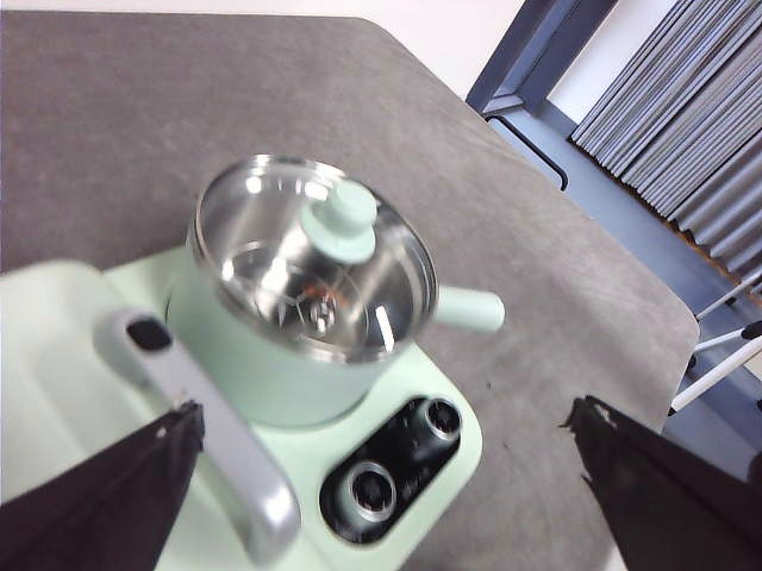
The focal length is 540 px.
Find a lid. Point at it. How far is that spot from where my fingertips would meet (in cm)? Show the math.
Where the fingertips would meet: pixel (394, 415), depth ~ 12.3 cm
Lid: pixel (311, 256), depth ~ 31.1 cm
Ahead = object depth - fingertip depth = 31.1 - 12.3 = 18.8 cm
Right of the fingertips ~ -4.6 cm
Down from the fingertips ~ -4.7 cm
Distance = sqrt(ahead**2 + right**2 + down**2) = sqrt(18.8**2 + (-4.6)**2 + (-4.7)**2) = 19.9 cm
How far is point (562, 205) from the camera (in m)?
0.891
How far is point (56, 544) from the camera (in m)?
0.077
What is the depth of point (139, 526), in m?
0.098
